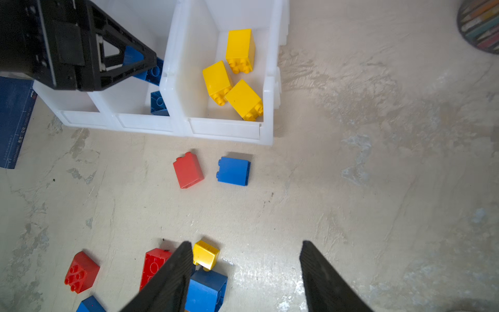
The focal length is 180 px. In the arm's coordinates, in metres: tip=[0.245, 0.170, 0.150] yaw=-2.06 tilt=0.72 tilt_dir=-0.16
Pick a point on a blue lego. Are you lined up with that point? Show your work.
Blue lego: pixel (232, 173)
Going straight down, the gripper lands at: (274, 218)
Offset right in the image ≈ -0.050 m
Offset up in the image ≈ 0.054 m
Image right, in the arm's axes = (cos(yaw), sin(yaw)) = (cos(-2.06), sin(-2.06)) = (-0.470, -0.883)
Image up, in the arm's axes = (-sin(yaw), cos(yaw)) = (0.883, -0.470)
Move = offset right * image right + offset up * image up = -0.050 * (-0.470, -0.883) + 0.054 * (0.883, -0.470) = (0.071, 0.019) m
Target = tip + move = (0.245, 0.170) + (0.071, 0.019) = (0.316, 0.189) m
Length of the move = sqrt(0.071^2 + 0.019^2) = 0.073 m
Lined up (within 0.02 m)? 0.073 >= 0.02, so no
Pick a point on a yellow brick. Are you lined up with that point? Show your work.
Yellow brick: pixel (240, 55)
Going straight down, the gripper lands at: (274, 218)
Offset right in the image ≈ -0.032 m
Offset up in the image ≈ 0.195 m
Image right, in the arm's axes = (cos(yaw), sin(yaw)) = (cos(-2.06), sin(-2.06)) = (-0.470, -0.883)
Image up, in the arm's axes = (-sin(yaw), cos(yaw)) = (0.883, -0.470)
Move = offset right * image right + offset up * image up = -0.032 * (-0.470, -0.883) + 0.195 * (0.883, -0.470) = (0.187, -0.063) m
Target = tip + move = (0.245, 0.170) + (0.187, -0.063) = (0.432, 0.107) m
Length of the move = sqrt(0.187^2 + (-0.063)^2) = 0.197 m
Lined up (within 0.02 m)? 0.197 >= 0.02, so no
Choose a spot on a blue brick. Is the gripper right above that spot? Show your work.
Blue brick: pixel (92, 302)
Going straight down, the gripper lands at: (274, 218)
Offset right in the image ≈ -0.282 m
Offset up in the image ≈ -0.123 m
Image right, in the arm's axes = (cos(yaw), sin(yaw)) = (cos(-2.06), sin(-2.06)) = (-0.470, -0.883)
Image up, in the arm's axes = (-sin(yaw), cos(yaw)) = (0.883, -0.470)
Move = offset right * image right + offset up * image up = -0.282 * (-0.470, -0.883) + (-0.123) * (0.883, -0.470) = (0.024, 0.307) m
Target = tip + move = (0.245, 0.170) + (0.024, 0.307) = (0.269, 0.477) m
Length of the move = sqrt(0.024^2 + 0.307^2) = 0.308 m
Lined up (within 0.02 m)? 0.308 >= 0.02, so no
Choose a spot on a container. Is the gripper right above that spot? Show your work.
Container: pixel (191, 43)
Going straight down, the gripper lands at: (274, 218)
Offset right in the image ≈ -0.086 m
Offset up in the image ≈ 0.200 m
Image right, in the arm's axes = (cos(yaw), sin(yaw)) = (cos(-2.06), sin(-2.06)) = (-0.470, -0.883)
Image up, in the arm's axes = (-sin(yaw), cos(yaw)) = (0.883, -0.470)
Move = offset right * image right + offset up * image up = -0.086 * (-0.470, -0.883) + 0.200 * (0.883, -0.470) = (0.217, -0.018) m
Target = tip + move = (0.245, 0.170) + (0.217, -0.018) = (0.462, 0.152) m
Length of the move = sqrt(0.217^2 + (-0.018)^2) = 0.218 m
Lined up (within 0.02 m)? 0.218 >= 0.02, so no
